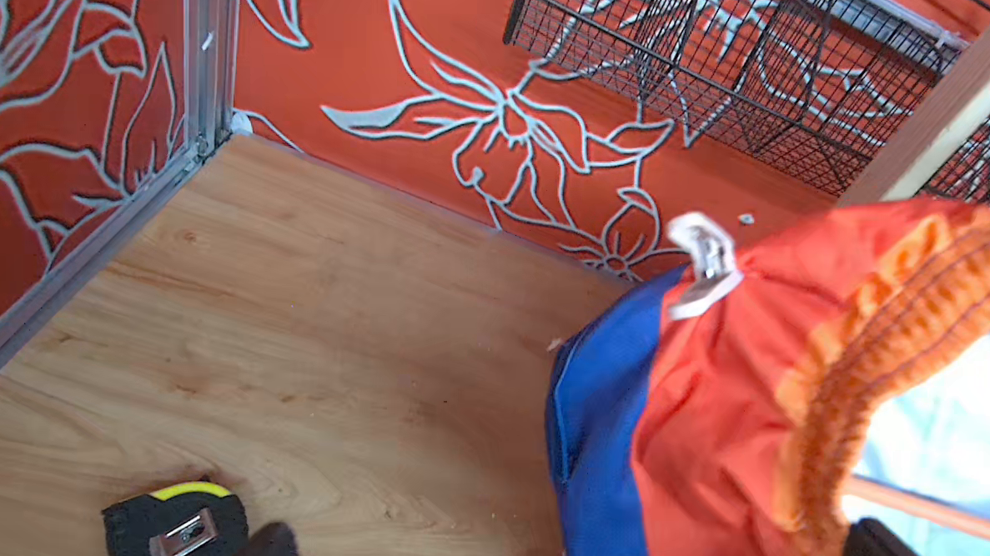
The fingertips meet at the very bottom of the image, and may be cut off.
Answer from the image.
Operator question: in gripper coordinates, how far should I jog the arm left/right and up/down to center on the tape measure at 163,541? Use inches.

Left 9.4 in, down 8.5 in.

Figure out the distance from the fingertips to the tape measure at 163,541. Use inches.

About 14.1 in.

